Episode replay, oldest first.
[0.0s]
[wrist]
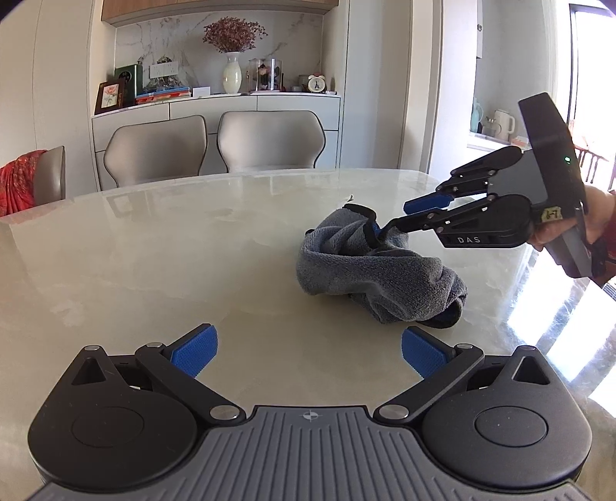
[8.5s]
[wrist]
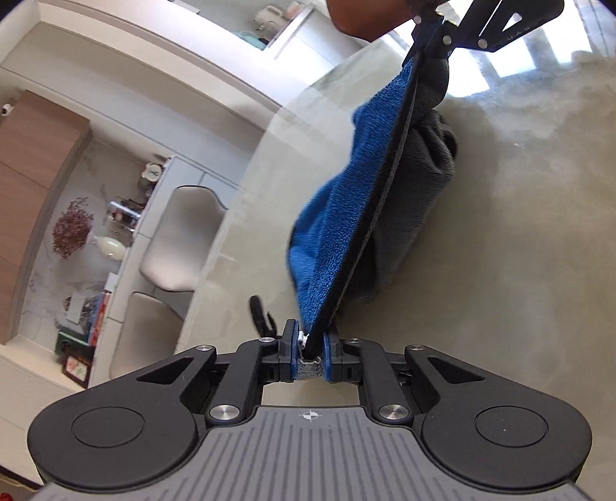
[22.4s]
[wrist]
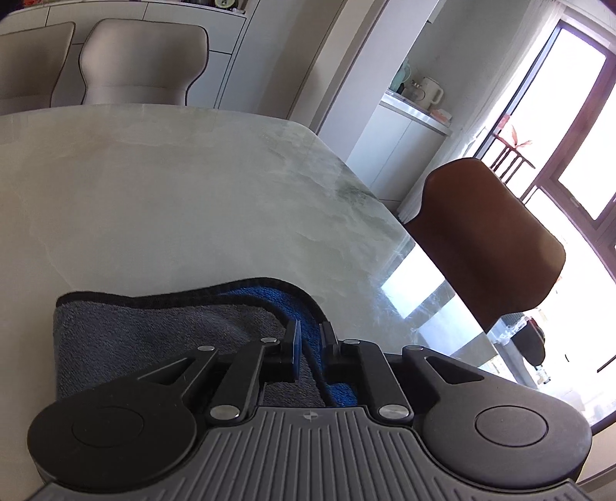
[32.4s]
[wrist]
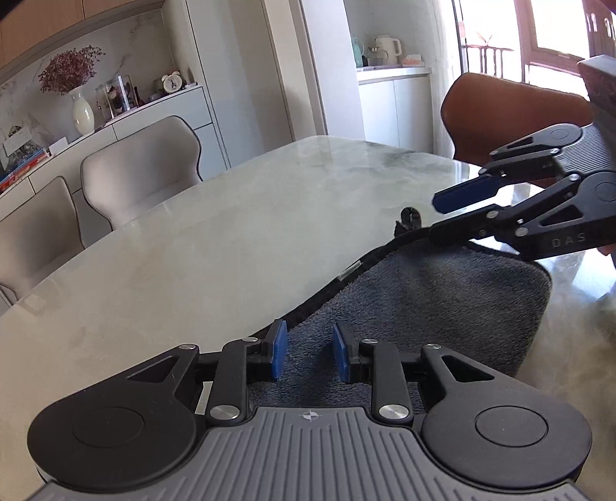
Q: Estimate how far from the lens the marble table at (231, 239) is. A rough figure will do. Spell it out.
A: Thirty-two centimetres
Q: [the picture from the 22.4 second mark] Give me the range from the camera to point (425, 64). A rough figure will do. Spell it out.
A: One hundred eighty-five centimetres
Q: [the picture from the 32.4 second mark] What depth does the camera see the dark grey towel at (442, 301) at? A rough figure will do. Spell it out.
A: Sixteen centimetres
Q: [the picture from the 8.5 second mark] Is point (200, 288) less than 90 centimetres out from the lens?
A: Yes
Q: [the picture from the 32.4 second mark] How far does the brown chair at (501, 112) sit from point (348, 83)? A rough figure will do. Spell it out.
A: Eighty-four centimetres
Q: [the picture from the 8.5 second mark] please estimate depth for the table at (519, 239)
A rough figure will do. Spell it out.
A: Eleven centimetres
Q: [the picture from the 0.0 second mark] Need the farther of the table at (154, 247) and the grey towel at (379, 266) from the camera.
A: The table
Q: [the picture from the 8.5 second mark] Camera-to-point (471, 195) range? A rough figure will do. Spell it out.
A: Fifteen centimetres
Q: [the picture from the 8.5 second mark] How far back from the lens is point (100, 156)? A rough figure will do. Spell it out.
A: One hundred thirty-one centimetres
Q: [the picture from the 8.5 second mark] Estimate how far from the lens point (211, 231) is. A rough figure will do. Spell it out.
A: One hundred eighteen centimetres
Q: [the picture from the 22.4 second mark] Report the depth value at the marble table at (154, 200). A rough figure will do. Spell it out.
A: Twenty-four centimetres
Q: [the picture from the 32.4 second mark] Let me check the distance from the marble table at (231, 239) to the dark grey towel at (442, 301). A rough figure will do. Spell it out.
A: Twenty-three centimetres
